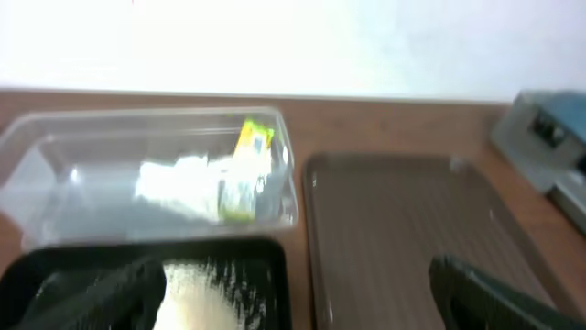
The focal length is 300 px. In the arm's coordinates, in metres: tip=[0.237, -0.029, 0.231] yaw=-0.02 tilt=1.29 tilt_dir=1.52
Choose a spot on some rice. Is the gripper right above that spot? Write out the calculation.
Rice: pixel (202, 298)
Going straight down, the gripper lands: below the picture
Offset right in the picture ≈ -0.074 m
Offset up in the picture ≈ 0.093 m
Picture right, in the arm's axes = (cos(yaw), sin(yaw)) = (cos(-0.02), sin(-0.02)) = (1.000, -0.020)
Picture up, in the arm's axes = (-sin(yaw), cos(yaw)) = (0.020, 1.000)
Move = offset right × picture right + offset up × picture up = -0.074 × (1.000, -0.020) + 0.093 × (0.020, 1.000) = (-0.072, 0.094) m
Goal = tip + move = (0.237, -0.029) + (-0.072, 0.094) = (0.165, 0.065) m
Distance to move = √((-0.072)² + 0.094²) = 0.118 m
Lined up (within 0.02 m)? 0.118 ≥ 0.02, so no
